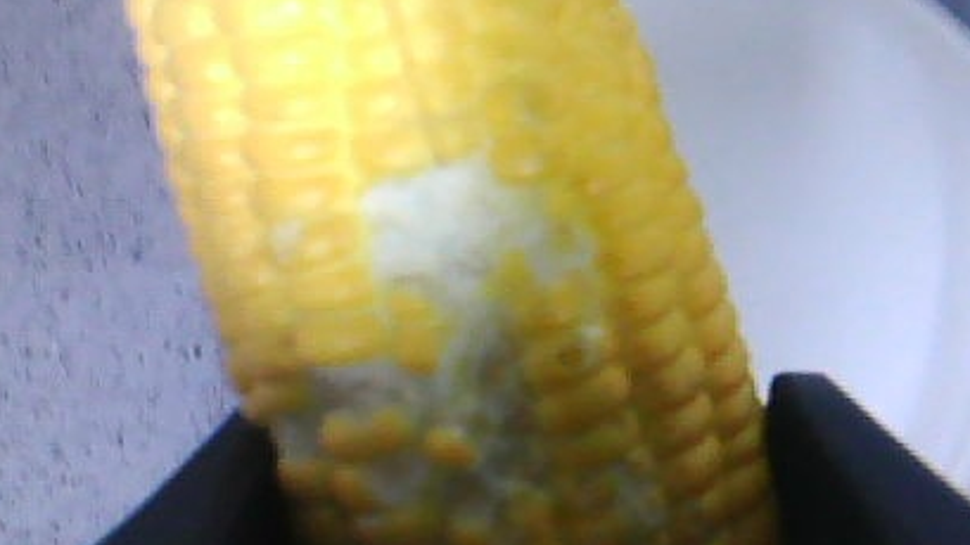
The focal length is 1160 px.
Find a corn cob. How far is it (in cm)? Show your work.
Pixel: (444, 216)
Edge pixels: (208, 287), (671, 146)
Apparent size = sqrt((671 - 208)**2 + (287 - 146)**2) = 484 px
Real size ~ 4.1 cm
Distance from the camera = focal length * real size / apparent size = 1160 * 4.1 / 484 = 9.8 cm
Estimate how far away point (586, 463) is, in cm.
9.6
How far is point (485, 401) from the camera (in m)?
0.094
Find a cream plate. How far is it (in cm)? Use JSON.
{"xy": [902, 233], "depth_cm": 27.8}
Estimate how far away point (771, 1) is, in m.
0.289
